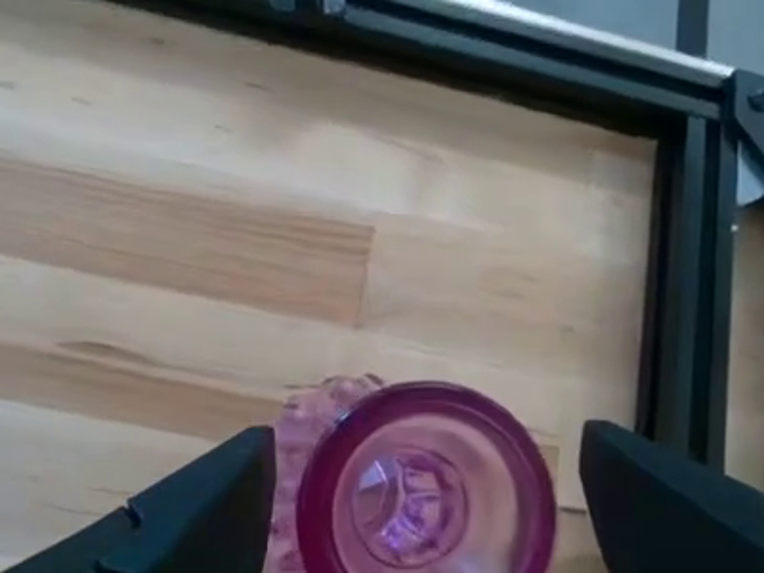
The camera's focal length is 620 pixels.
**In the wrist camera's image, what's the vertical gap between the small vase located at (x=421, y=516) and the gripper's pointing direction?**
down by 2mm

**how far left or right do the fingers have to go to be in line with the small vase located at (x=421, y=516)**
left by 3mm

